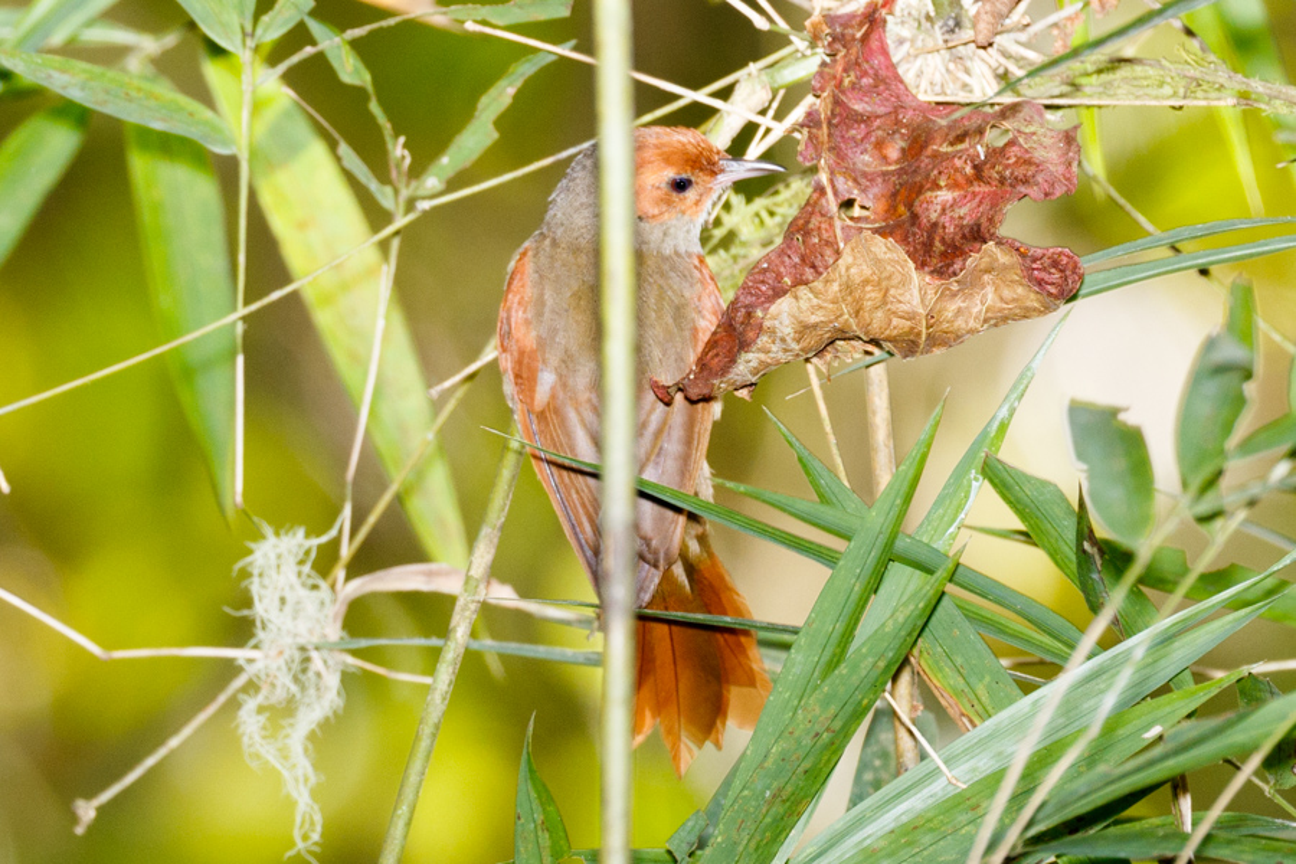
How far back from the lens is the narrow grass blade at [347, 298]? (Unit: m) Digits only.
0.274
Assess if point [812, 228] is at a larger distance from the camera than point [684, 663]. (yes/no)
no
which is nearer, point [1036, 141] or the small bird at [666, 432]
point [1036, 141]
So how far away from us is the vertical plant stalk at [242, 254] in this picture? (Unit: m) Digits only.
0.236
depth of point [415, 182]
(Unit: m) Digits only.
0.251
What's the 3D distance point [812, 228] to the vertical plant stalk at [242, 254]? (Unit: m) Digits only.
0.113
